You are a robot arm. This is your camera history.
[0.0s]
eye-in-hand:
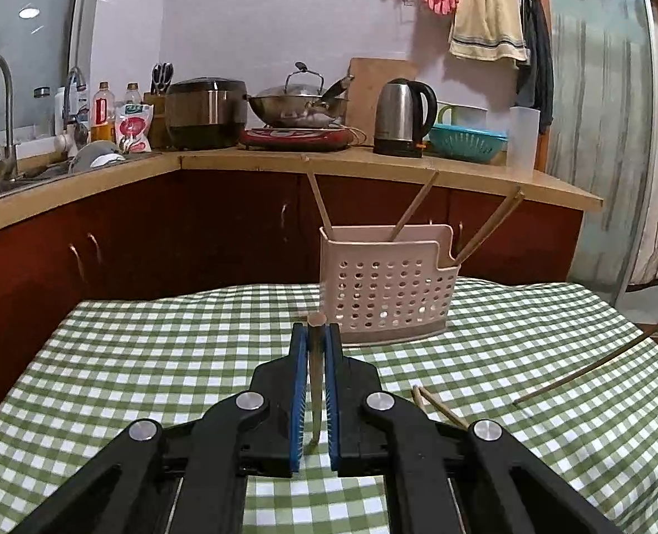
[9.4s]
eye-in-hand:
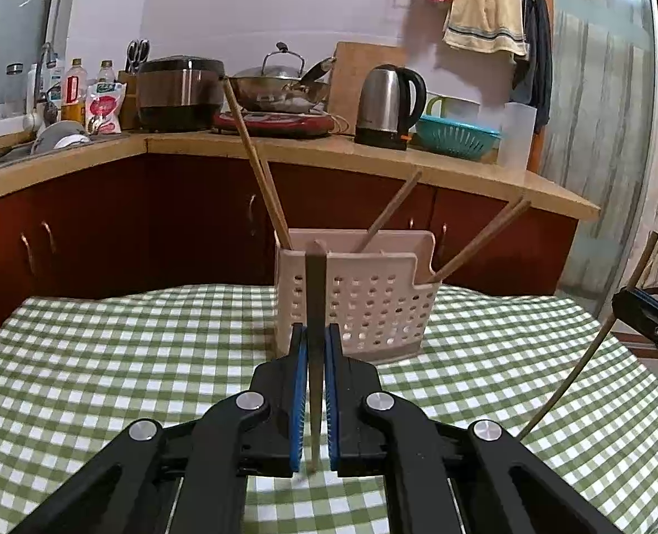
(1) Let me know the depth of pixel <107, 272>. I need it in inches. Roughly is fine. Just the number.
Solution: 28
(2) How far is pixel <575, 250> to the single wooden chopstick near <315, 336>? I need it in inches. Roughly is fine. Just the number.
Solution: 71
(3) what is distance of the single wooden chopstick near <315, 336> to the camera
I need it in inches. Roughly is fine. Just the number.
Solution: 4
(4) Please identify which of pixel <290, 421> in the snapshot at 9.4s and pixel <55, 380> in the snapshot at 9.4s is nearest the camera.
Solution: pixel <290, 421> in the snapshot at 9.4s
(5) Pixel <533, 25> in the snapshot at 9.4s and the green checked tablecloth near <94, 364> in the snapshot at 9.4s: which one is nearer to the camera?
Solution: green checked tablecloth near <94, 364> in the snapshot at 9.4s
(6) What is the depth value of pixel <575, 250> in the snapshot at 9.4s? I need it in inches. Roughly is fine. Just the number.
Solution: 55
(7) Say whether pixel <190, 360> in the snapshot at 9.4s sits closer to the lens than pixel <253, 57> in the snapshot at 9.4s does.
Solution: yes
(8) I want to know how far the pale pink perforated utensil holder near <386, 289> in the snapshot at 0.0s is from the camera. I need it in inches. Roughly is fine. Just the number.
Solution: 16
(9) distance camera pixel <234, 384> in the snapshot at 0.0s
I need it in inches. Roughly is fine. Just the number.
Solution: 14
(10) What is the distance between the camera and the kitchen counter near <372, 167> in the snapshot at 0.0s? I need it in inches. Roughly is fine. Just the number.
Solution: 30
